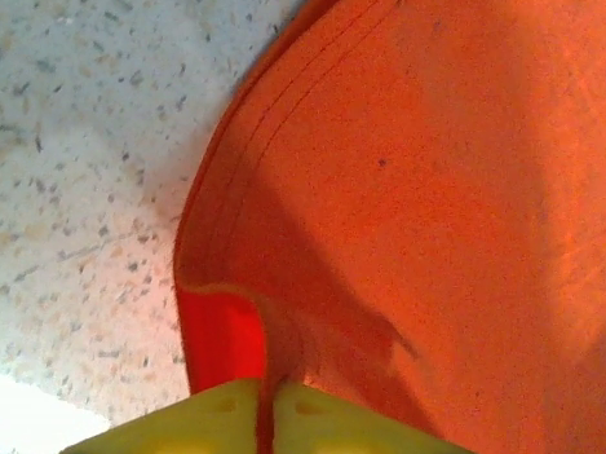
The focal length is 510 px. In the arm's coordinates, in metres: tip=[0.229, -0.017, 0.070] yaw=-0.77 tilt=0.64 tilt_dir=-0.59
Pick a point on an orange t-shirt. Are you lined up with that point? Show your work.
Orange t-shirt: pixel (452, 171)
Going straight down, the gripper lands at: (134, 281)
Gap right in the image ≈ 0.140 m
Gap up in the image ≈ 0.011 m
Image right, in the arm's axes = (cos(yaw), sin(yaw)) = (cos(-0.77), sin(-0.77)) = (0.718, -0.696)
Image up, in the arm's axes = (-sin(yaw), cos(yaw)) = (0.696, 0.718)
Move = gap right × image right + gap up × image up = 0.140 × (0.718, -0.696) + 0.011 × (0.696, 0.718) = (0.108, -0.090) m
Goal = tip + move = (0.229, -0.017) + (0.108, -0.090) = (0.337, -0.107) m
Distance to move = √(0.108² + (-0.090)²) = 0.141 m
Lined up (within 0.02 m)? 0.141 ≥ 0.02, so no
